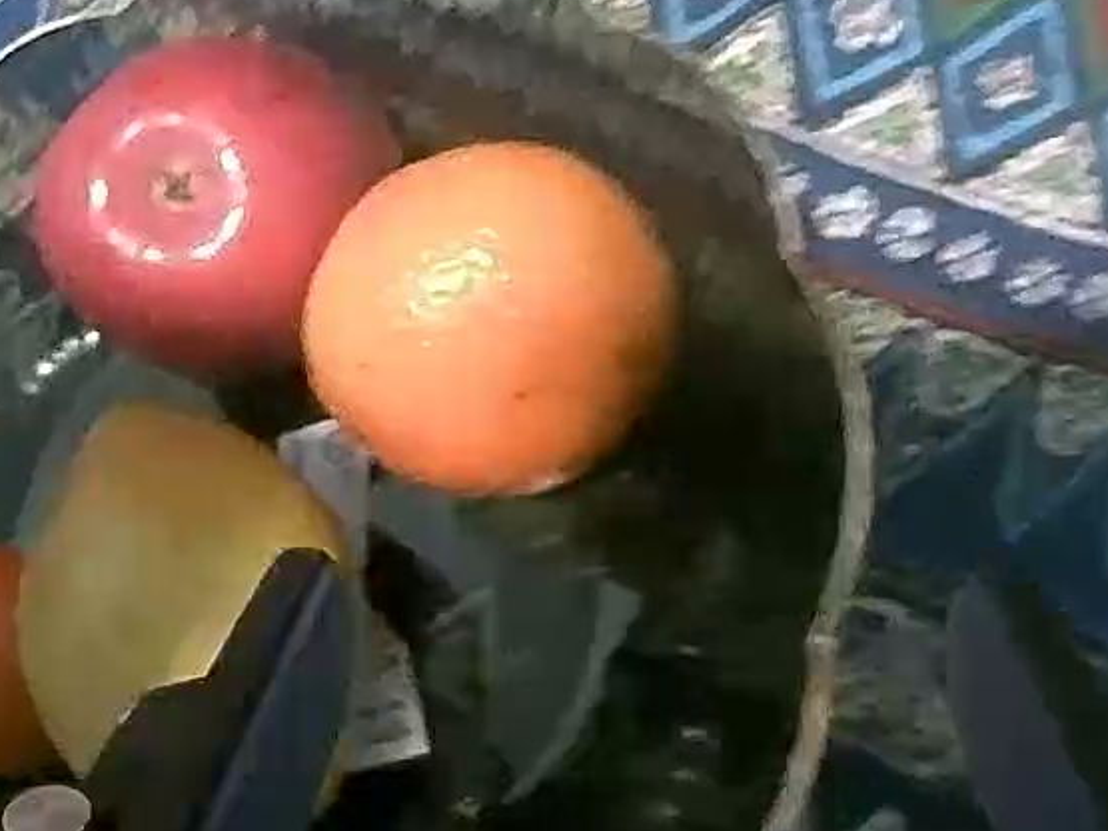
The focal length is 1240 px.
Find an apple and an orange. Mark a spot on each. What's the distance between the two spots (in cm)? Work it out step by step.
Apple: at (194, 202), depth ≈ 21.7 cm
Orange: at (494, 312), depth ≈ 19.9 cm
Difference in the image plane ≈ 6.1 cm
Depth difference = 21.7 − 19.9 = 1.8 cm
Distance = √(difference in the image plane² + depth difference²) = √(6.1² + 1.8²) = 6.4 cm
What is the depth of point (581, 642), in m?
0.22
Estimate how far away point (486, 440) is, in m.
0.20
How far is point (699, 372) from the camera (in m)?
0.21
